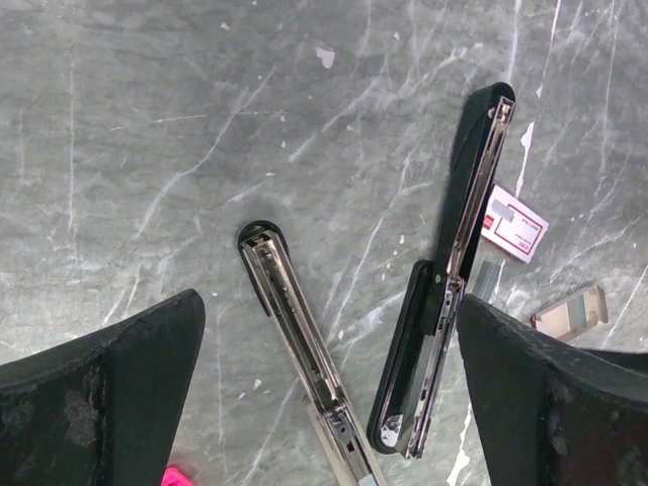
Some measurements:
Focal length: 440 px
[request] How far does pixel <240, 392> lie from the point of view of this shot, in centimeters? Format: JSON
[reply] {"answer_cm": 30.2}
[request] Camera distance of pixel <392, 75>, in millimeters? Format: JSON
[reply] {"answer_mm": 296}
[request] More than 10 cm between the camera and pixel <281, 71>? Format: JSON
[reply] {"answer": true}
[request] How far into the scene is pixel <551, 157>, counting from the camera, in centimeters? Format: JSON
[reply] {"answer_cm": 35.6}
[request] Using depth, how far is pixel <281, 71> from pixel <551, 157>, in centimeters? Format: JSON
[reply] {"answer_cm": 23.4}
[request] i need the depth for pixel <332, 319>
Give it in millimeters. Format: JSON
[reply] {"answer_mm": 315}
